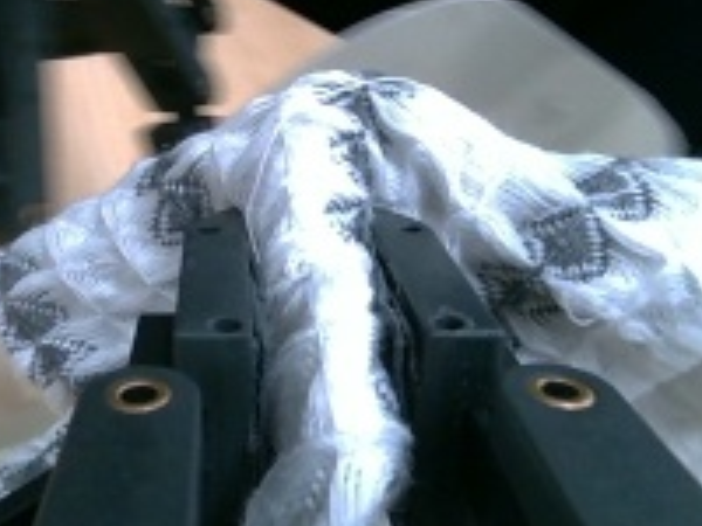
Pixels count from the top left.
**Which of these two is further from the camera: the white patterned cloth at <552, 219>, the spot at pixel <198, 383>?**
The white patterned cloth at <552, 219>, it's more distant.

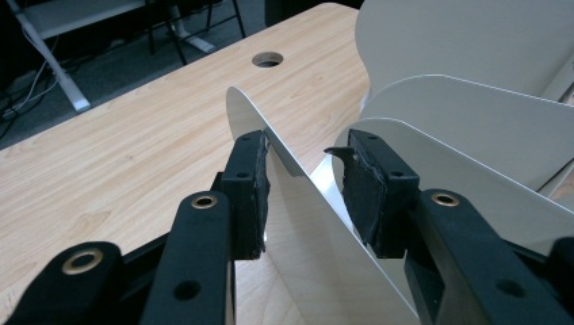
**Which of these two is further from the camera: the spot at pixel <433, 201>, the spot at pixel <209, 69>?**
The spot at pixel <209, 69>, it's more distant.

